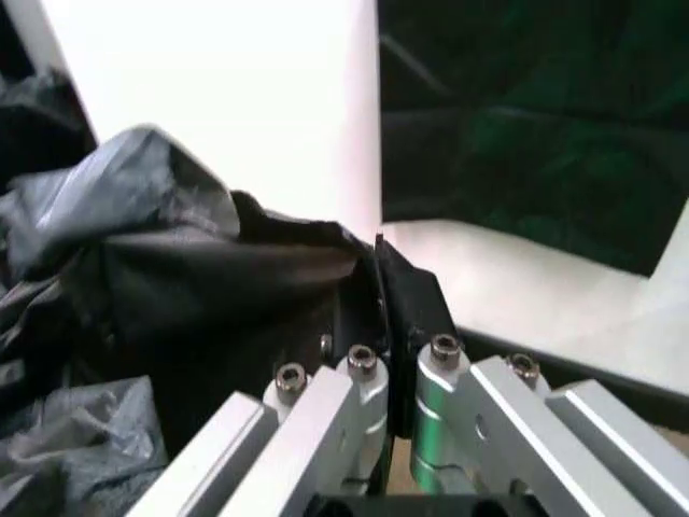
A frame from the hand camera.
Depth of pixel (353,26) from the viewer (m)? 0.405 m
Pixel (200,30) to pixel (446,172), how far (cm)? 37.0 cm
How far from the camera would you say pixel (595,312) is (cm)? 44.5 cm
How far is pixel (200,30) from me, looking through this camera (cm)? 49.0 cm
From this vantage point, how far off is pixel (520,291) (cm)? 47.4 cm
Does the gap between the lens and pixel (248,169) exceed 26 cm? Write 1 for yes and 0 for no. 1
